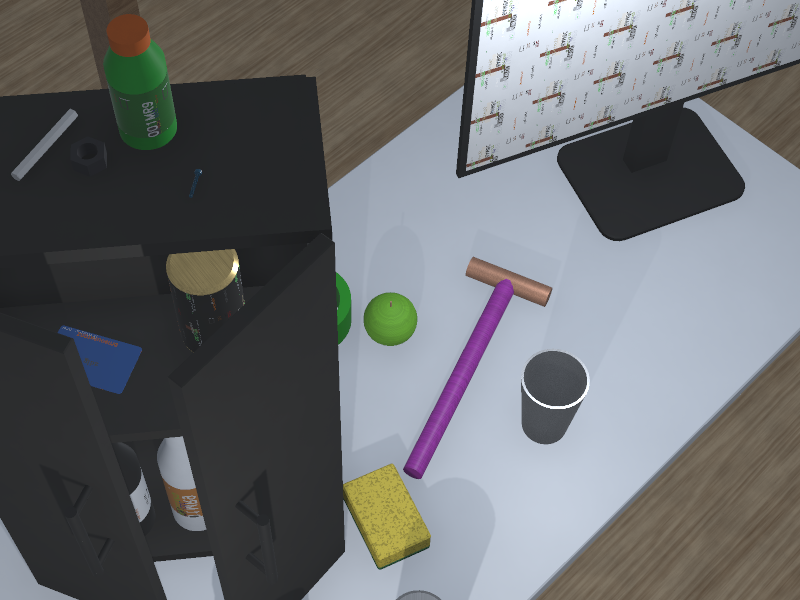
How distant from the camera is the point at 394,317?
1660 mm

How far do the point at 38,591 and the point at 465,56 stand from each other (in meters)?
1.973

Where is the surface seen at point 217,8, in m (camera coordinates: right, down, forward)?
(-0.438, -0.699, 3.256)

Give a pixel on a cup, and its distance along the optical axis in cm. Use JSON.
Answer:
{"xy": [551, 388], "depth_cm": 163.5}

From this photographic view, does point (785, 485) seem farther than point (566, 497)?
Yes

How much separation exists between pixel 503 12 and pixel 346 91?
5.608ft

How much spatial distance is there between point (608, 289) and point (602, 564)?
0.927 meters

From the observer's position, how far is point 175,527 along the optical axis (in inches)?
61.23

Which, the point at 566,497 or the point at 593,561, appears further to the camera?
the point at 593,561

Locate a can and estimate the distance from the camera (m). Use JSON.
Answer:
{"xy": [204, 292], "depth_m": 1.222}

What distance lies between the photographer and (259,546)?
129.9 cm

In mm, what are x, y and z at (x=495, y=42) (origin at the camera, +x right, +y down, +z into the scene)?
(104, -280, 1478)

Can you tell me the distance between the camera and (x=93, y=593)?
1.475 meters

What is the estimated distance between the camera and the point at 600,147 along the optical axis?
6.140 feet

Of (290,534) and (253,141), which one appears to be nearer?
(253,141)

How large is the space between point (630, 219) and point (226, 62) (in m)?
1.597

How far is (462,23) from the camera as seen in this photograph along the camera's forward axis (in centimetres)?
324.8

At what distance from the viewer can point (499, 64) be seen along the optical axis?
4.965ft

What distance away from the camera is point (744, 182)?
184.7cm
